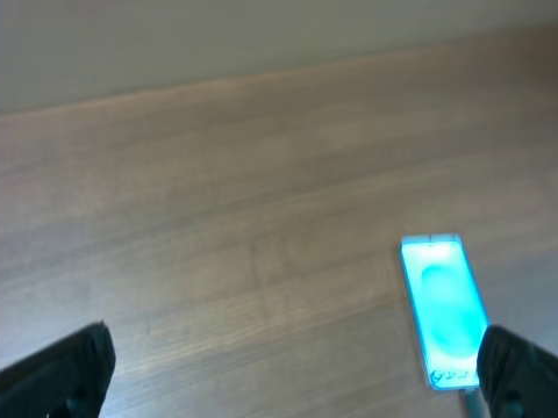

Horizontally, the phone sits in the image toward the right.
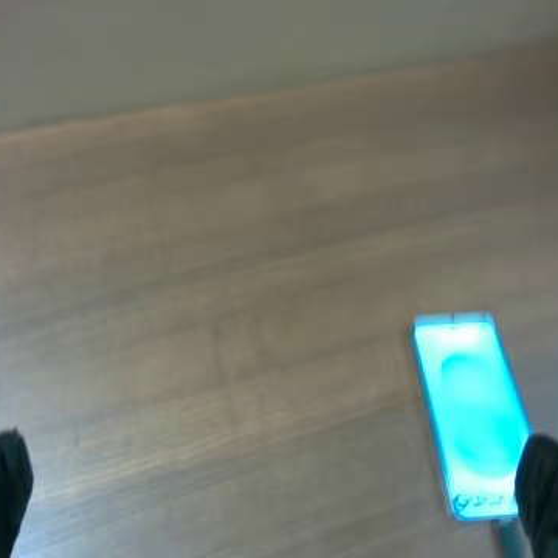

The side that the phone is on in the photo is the right.
